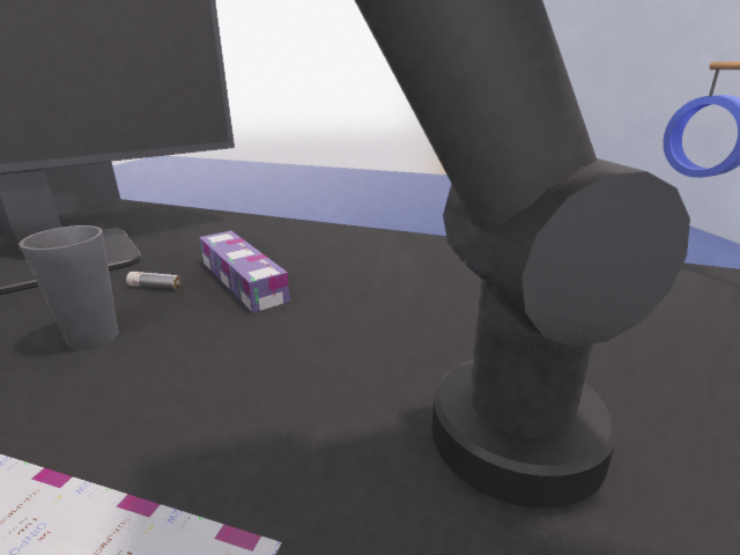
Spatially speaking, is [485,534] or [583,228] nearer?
[583,228]

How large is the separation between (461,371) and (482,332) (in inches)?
2.95

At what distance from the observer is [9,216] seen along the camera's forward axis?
1.998 feet

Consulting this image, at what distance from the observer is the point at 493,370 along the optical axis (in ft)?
0.938

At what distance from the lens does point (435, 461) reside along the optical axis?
31.8 centimetres

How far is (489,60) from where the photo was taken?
0.614 feet

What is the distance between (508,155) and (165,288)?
0.476 m

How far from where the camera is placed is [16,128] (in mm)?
575

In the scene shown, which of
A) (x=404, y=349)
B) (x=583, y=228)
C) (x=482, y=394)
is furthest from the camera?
(x=404, y=349)

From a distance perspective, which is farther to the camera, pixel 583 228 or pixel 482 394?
pixel 482 394

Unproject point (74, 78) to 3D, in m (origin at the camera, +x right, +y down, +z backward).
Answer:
(-0.381, -0.257, -0.592)

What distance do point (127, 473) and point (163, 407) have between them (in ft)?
0.217

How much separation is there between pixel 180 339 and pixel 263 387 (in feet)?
0.415

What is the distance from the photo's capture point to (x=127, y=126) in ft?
2.117

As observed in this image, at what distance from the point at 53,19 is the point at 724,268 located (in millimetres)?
910

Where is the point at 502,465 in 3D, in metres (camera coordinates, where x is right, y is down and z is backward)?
(0.079, 0.112, -0.274)

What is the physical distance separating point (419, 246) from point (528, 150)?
0.485 m

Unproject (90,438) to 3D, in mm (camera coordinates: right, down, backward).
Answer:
(-207, 120, -340)

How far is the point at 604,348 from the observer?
44.1 cm

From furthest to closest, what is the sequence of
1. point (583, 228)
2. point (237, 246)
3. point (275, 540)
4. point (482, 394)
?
point (237, 246) → point (482, 394) → point (275, 540) → point (583, 228)

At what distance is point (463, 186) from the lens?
0.234 meters

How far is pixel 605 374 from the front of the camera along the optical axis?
1.330 ft

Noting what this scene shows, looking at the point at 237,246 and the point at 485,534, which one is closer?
the point at 485,534
